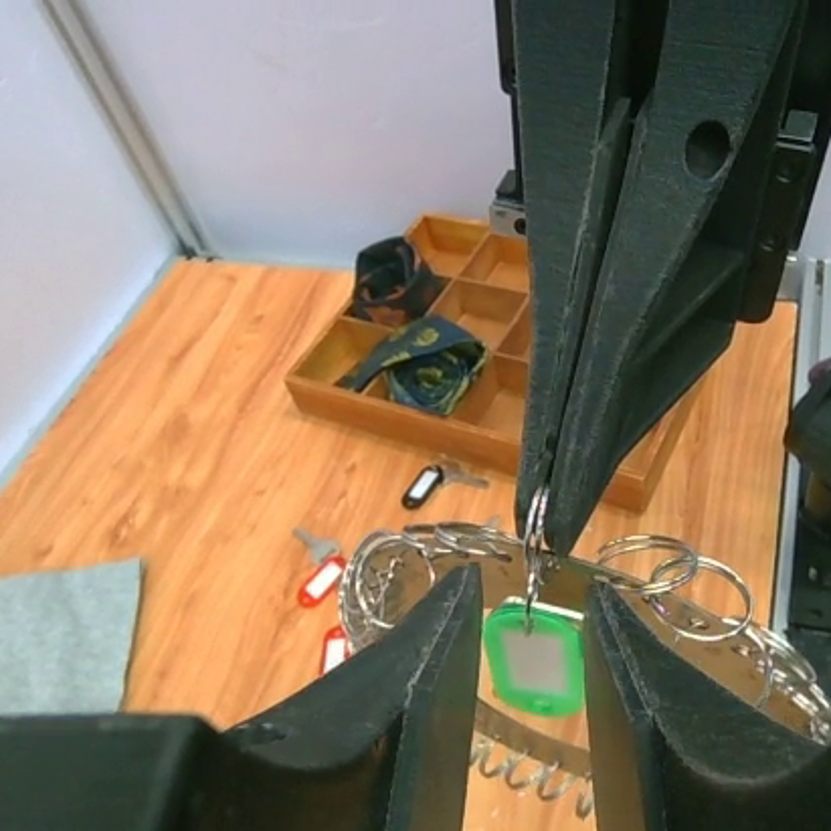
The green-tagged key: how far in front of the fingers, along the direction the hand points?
Roughly 6 millimeters ahead of the tips.
